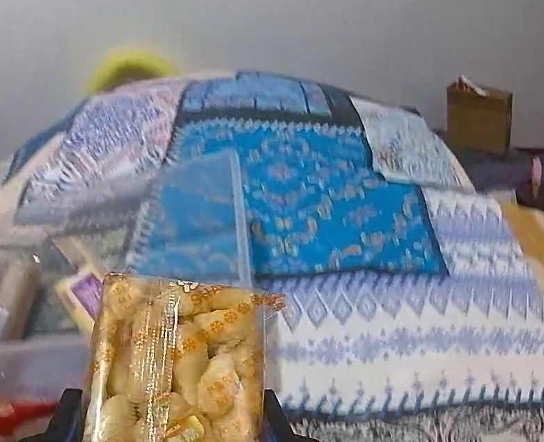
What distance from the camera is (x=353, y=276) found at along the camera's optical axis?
1.011 feet

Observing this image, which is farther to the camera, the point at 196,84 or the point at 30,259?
the point at 196,84

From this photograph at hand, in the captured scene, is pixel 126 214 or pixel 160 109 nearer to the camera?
pixel 126 214

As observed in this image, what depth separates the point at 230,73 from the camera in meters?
0.664

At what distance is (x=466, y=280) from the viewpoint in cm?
30.4

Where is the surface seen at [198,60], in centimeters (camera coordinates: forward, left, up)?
(131.3, 21.1, 52.1)

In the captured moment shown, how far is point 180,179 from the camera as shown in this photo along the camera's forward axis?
324mm

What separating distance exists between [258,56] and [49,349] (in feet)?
4.179

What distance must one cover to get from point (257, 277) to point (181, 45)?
1158mm

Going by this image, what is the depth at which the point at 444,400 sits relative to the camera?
222 mm

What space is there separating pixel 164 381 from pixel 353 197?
31.0 centimetres

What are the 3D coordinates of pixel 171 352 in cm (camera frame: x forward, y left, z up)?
(10.0, 2.4, -3.2)

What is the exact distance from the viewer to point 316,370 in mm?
252

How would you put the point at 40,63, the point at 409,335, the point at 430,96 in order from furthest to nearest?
1. the point at 430,96
2. the point at 40,63
3. the point at 409,335

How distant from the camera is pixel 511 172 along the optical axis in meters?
1.148

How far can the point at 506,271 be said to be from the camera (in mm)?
312

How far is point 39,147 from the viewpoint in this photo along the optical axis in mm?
650

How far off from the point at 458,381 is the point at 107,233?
325 mm

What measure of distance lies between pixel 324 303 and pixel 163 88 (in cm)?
43.1

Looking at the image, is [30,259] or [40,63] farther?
[40,63]

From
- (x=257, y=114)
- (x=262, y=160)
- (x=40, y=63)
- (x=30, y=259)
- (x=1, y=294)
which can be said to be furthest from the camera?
(x=40, y=63)

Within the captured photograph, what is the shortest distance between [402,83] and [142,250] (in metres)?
1.290

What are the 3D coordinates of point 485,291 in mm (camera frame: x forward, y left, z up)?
(291, -161, -43)
